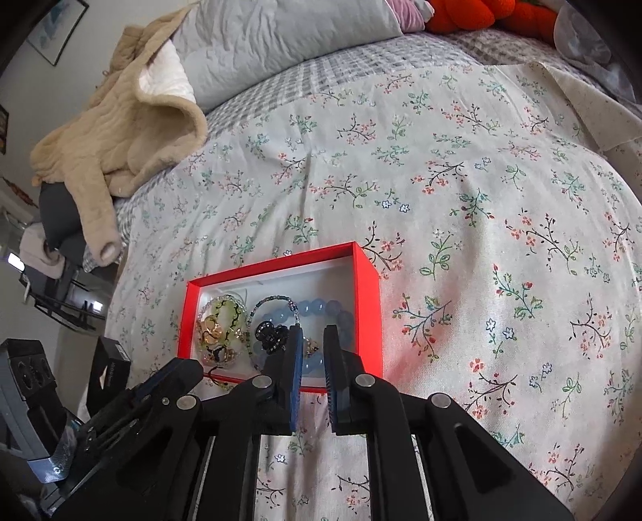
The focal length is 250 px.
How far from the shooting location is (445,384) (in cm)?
14.1

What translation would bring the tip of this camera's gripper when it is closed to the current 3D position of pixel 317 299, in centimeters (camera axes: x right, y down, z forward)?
(0.1, -1.7, 3.9)

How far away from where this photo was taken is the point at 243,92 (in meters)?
0.542

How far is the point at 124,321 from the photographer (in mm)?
377

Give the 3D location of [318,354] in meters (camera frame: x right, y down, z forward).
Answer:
(0.003, 0.054, 0.153)

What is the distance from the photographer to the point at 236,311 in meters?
0.210

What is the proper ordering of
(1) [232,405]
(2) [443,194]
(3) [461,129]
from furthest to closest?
(3) [461,129]
(2) [443,194]
(1) [232,405]

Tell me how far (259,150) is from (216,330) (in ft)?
0.943

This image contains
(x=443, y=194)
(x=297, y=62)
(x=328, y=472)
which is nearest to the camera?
(x=328, y=472)

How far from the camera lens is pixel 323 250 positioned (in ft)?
0.542

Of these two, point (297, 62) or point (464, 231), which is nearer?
point (464, 231)

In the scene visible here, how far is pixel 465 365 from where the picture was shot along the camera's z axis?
0.458ft

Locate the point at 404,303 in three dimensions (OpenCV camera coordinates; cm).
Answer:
(7.0, 2.6, 18.1)

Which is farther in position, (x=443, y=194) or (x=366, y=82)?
(x=366, y=82)

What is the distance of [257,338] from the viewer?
0.559ft

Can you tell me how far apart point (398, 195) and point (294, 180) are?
0.160 meters

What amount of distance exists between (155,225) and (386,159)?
537 mm

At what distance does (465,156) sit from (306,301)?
22.2 centimetres

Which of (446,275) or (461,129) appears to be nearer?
(446,275)

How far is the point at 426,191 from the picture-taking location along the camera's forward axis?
0.207m

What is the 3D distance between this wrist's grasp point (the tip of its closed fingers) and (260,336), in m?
0.057

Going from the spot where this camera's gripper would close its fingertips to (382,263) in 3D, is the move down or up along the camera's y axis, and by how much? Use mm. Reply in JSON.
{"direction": "up", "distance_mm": 43}

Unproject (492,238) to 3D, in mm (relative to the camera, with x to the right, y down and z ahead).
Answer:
(145, -26, 161)

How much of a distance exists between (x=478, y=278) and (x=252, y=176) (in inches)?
13.75

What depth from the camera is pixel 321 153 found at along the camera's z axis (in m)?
0.317

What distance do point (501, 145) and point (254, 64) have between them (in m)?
0.597

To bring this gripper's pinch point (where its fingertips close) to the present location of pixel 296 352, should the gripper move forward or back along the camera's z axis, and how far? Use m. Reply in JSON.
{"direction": "back", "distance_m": 0.033}
